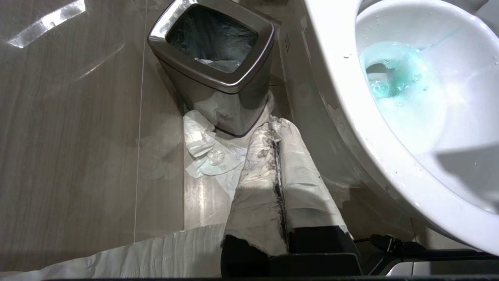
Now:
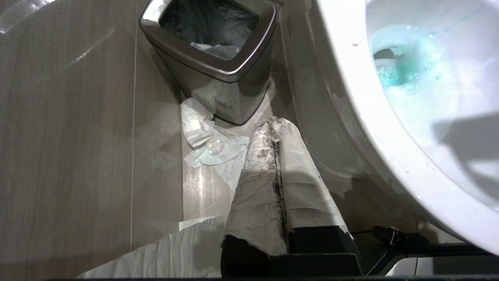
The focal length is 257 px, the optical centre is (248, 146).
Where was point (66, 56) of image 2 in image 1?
[82, 67]
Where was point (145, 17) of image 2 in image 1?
[153, 34]
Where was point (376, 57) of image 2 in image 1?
[368, 70]
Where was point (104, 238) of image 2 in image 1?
[110, 239]
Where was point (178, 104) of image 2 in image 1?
[181, 116]
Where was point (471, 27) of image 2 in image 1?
[454, 43]
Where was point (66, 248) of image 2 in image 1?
[76, 245]
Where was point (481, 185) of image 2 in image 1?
[470, 189]
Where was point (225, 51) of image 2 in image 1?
[227, 65]
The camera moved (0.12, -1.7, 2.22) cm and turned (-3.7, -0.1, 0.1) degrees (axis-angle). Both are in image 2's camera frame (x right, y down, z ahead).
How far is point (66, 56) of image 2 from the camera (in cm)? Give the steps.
In image 1: (82, 67)
Lens distortion: small
With the camera's turn undone = (82, 67) rotated by (3.7, 0.1, -0.1) degrees = (79, 49)
Shift in x = 79 - 66 = 13 px
Pixels from centre = 79 - 248 = -169 px
Depth = (focal length × move right - pixels from centre × move ahead) / shift = (257 × 0.12 - (-169) × 2.22) / 13 = (30.84 - (-375.18)) / 13 = 406.02 / 13 = 31.2 cm
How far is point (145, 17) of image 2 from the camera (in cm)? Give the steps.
In image 1: (153, 34)
Lens distortion: small
With the camera's turn undone = (153, 34) rotated by (3.7, 0.1, -0.1) degrees = (150, 14)
Shift in x = 150 - 145 = 5 px, too small to triangulate
Depth ≈ 47.5 cm
